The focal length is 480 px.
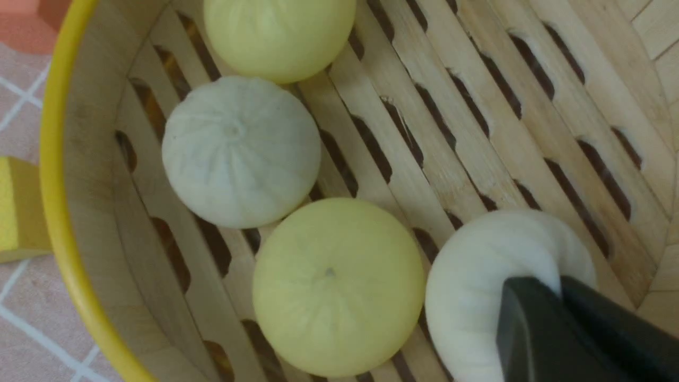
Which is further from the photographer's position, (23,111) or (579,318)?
(23,111)

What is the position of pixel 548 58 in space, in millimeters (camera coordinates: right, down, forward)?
(81, -53, 187)

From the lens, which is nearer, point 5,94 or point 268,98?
point 268,98

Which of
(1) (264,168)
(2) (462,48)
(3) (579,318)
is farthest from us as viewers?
(2) (462,48)

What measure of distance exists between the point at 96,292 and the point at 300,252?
64 mm

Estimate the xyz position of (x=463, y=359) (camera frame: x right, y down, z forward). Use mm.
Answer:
(29, 39, 113)

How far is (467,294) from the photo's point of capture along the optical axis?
4.52 inches

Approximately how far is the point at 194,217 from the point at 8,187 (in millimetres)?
66

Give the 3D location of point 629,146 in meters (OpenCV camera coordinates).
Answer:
(0.108, -0.018, 0.180)

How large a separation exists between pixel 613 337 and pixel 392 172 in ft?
0.338

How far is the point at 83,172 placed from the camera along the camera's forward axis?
16.4cm

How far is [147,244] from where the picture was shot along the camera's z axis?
0.580ft

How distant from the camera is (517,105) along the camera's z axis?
0.186m

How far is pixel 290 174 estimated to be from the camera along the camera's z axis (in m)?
0.156

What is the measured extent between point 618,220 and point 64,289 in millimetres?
216

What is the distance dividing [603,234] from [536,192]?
2.8 cm

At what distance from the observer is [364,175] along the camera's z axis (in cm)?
18.1

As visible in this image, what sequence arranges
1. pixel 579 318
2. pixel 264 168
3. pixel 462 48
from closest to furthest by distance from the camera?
pixel 579 318 < pixel 264 168 < pixel 462 48

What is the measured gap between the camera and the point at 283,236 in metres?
0.146

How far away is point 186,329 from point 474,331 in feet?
0.346

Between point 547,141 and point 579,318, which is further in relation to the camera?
point 547,141

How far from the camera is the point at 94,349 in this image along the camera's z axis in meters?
0.191

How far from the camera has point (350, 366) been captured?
0.138 m
